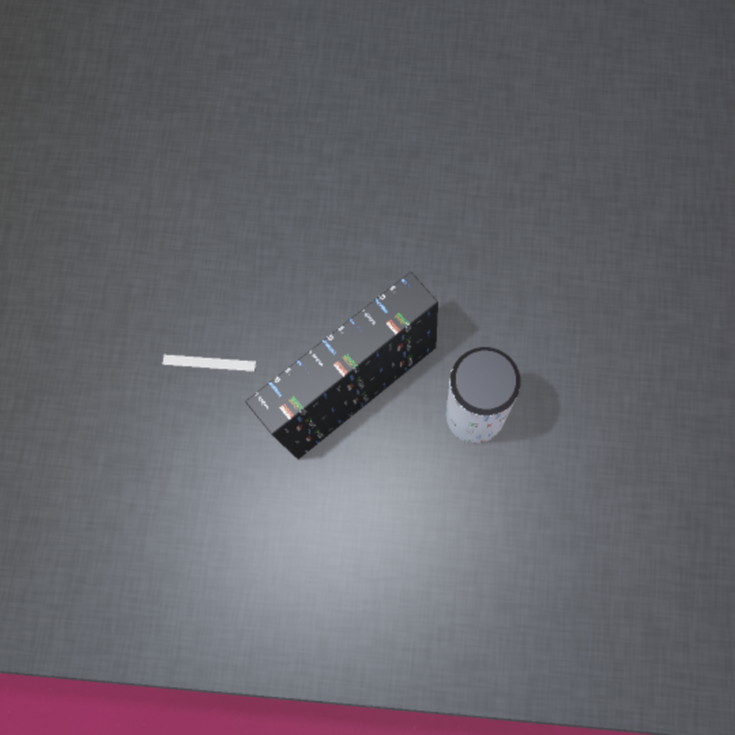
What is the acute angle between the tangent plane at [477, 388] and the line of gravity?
90°
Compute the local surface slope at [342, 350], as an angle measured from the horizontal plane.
0°
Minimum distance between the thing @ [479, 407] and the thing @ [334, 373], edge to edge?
4.4 cm
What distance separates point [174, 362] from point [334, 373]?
20.9 cm
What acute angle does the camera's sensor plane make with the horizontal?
15°
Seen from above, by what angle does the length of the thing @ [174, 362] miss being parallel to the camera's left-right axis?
6°
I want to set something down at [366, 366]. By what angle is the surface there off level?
89°
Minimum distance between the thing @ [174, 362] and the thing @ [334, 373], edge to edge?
5.7 cm
